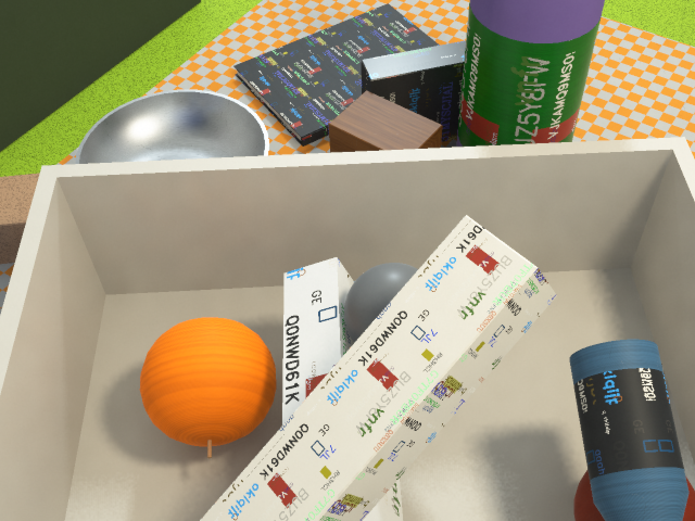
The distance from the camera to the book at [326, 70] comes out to 75.0 cm.
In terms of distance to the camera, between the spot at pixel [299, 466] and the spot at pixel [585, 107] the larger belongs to the spot at pixel [585, 107].
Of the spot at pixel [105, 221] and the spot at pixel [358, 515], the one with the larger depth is the spot at pixel [105, 221].
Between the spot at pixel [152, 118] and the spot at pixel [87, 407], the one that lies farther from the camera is the spot at pixel [152, 118].
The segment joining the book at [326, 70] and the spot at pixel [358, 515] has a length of 46.7 cm.
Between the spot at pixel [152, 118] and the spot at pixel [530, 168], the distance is 33.3 cm.
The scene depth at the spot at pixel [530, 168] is 52.2 cm.
